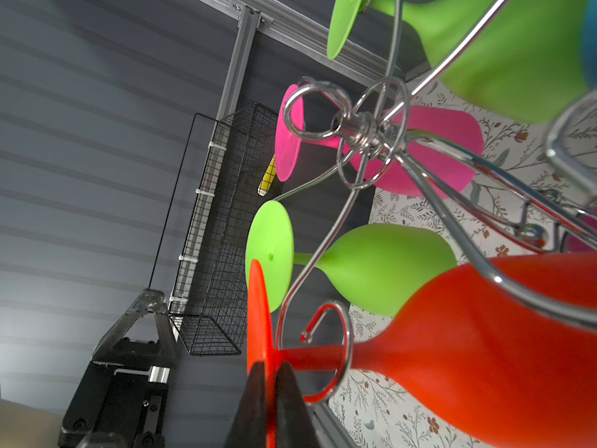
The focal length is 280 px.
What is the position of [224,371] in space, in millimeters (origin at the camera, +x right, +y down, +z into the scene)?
(-162, 296, 589)

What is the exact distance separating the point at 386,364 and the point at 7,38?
68.4cm

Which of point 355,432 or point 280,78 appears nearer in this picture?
point 355,432

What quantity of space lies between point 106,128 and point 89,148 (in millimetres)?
46

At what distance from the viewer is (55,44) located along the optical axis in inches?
17.11

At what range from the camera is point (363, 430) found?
53.6 cm

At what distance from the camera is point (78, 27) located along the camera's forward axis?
17.59 inches

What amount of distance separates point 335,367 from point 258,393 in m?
0.042

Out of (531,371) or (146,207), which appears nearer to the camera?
(531,371)

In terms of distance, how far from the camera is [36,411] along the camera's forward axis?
6.95 inches

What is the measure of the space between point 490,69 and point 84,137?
57.7 cm

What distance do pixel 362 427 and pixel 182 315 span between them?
39.1 cm

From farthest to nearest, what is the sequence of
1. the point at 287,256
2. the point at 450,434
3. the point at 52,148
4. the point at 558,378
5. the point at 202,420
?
the point at 202,420, the point at 52,148, the point at 450,434, the point at 287,256, the point at 558,378

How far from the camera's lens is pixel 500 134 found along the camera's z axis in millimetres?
434

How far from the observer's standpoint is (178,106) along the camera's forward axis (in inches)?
20.50

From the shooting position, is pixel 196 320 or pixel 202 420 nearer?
pixel 196 320

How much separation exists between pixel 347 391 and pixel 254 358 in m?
0.576

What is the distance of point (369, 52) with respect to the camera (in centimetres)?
64.5

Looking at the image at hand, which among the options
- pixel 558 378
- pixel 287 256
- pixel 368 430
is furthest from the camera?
pixel 368 430

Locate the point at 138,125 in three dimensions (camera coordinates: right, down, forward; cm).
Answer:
(-30.4, -17.4, 49.3)

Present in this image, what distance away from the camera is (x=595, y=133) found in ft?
1.117

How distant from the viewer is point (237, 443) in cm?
6.1

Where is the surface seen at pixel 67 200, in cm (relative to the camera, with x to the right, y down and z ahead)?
(-41.1, -3.8, 45.4)
